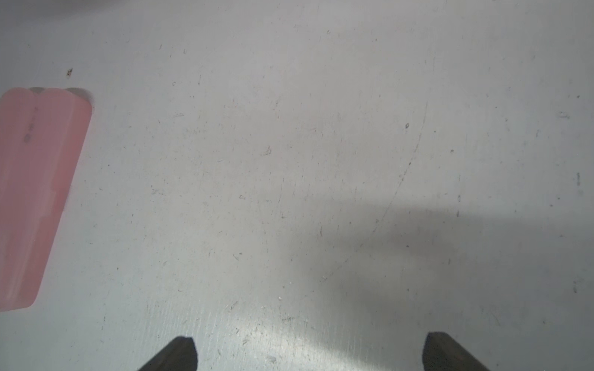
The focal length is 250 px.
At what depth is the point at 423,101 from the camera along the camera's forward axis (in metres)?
0.158

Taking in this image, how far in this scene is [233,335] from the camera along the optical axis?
6.34 inches

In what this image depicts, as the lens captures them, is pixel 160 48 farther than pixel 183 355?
Yes

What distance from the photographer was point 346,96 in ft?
0.565

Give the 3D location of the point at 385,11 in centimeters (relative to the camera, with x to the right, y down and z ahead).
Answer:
(5.9, -10.8, 17.6)

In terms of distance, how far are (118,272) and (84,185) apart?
9.3 centimetres

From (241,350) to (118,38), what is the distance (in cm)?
30.1

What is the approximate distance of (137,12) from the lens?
252mm

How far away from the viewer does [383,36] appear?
17.3 centimetres

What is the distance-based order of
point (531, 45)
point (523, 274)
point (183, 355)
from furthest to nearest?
point (531, 45) → point (523, 274) → point (183, 355)

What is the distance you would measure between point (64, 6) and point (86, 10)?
0.149 feet

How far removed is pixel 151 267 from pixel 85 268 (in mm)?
77

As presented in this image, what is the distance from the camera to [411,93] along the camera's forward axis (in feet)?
0.526

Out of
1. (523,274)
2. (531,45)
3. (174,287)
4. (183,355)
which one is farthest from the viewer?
(174,287)

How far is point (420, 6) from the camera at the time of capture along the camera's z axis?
169 mm

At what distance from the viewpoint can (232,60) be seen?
0.678ft

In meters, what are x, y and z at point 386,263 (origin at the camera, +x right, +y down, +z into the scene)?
(0.051, 0.042, 0.144)

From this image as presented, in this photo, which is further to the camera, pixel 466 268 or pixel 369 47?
pixel 369 47

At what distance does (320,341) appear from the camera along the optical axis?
5.71 inches

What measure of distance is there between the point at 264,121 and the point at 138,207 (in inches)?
5.04

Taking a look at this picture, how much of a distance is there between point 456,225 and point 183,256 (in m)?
0.180

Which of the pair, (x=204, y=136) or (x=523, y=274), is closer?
(x=523, y=274)

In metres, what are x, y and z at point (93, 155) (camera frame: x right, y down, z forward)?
(-0.198, -0.027, 0.233)
